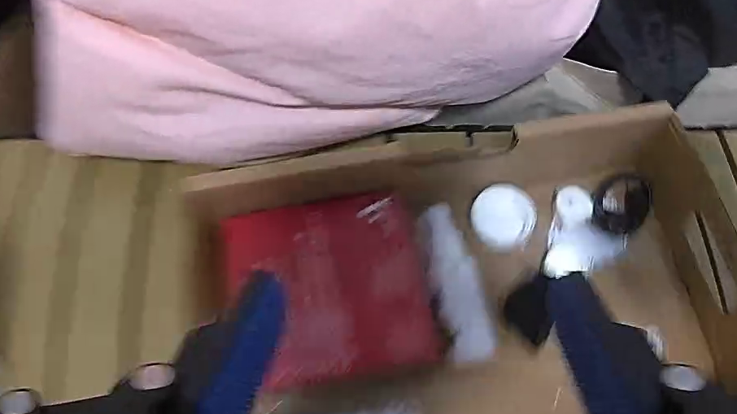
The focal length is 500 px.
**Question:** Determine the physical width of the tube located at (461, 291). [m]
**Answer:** 0.028 m or so.

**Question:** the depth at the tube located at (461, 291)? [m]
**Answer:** That's 0.270 m.

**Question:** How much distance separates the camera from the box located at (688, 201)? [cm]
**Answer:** The depth is 29.3 cm.

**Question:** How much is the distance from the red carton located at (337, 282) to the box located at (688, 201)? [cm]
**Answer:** They're about 22.6 cm apart.

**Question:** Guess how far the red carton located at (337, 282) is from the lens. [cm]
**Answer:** About 25.6 cm from the camera.

